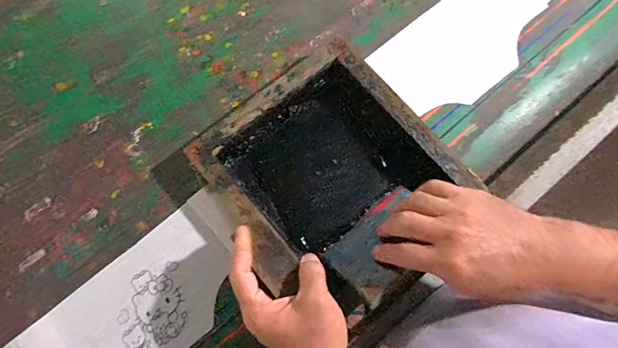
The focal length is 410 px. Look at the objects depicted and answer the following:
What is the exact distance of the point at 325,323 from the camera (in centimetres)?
38.6

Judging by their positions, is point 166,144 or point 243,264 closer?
point 243,264

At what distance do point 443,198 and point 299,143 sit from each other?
200mm

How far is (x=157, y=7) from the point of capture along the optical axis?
579 millimetres

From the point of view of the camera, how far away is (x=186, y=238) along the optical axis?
0.499 m

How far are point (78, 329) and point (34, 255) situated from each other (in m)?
0.106

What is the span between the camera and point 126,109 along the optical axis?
54.5 centimetres

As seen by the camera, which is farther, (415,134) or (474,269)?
(415,134)

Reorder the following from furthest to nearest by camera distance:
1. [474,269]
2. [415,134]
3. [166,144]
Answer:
[166,144] > [415,134] > [474,269]

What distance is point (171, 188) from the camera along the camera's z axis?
51.9cm

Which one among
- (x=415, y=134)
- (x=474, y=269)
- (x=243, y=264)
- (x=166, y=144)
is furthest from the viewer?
(x=166, y=144)

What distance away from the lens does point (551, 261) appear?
360 millimetres

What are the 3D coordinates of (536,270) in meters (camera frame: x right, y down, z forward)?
(0.198, 0.084, 0.360)

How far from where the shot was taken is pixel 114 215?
509 millimetres

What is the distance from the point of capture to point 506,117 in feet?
1.734

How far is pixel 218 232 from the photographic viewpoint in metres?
0.499

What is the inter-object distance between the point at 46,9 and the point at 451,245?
611 millimetres

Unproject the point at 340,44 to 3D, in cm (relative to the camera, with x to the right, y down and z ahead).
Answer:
(3.8, -15.8, 50.5)

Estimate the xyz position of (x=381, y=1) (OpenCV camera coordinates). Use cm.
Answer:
(10.0, -23.9, 57.6)

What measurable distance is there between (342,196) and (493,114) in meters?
0.226

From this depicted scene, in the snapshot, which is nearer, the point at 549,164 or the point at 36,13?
the point at 549,164

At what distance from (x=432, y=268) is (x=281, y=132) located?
249 mm

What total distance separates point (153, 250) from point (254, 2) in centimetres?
35.7
